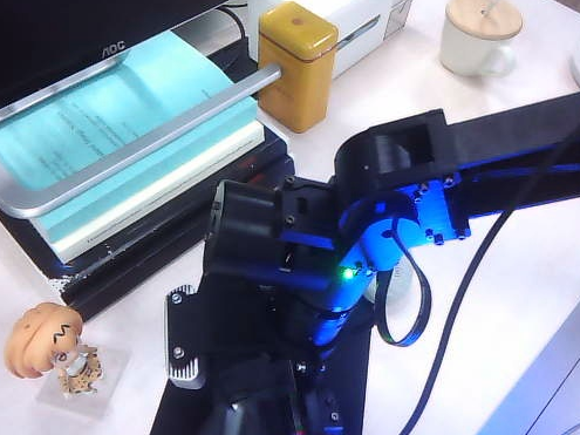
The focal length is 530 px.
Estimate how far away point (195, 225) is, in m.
0.562
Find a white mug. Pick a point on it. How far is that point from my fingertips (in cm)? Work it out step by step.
Where the fingertips would meet: at (233, 415), depth ≈ 9.5 cm
White mug: at (466, 54), depth ≈ 74.2 cm
Forward = object depth − fingertip depth = 74.2 − 9.5 = 64.7 cm
Right of the fingertips ≈ 26.2 cm
Down from the fingertips ≈ -24.3 cm
Distance = √(forward² + right² + down²) = √(64.7² + 26.2² + (-24.3)²) = 73.9 cm
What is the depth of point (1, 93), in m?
0.425
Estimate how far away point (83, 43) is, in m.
0.452
